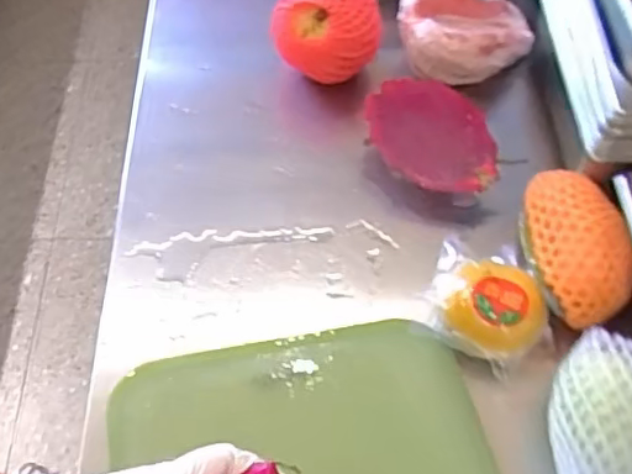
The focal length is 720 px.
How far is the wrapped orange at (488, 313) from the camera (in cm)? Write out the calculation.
Opposite edges: (495, 255), (495, 371)
Actual size ≈ 8.8 cm
Size in the image = 371 - 255 = 116 px
Depth = focal length · actual size / size in the image = 720 · 8.8 / 116 = 54.6 cm
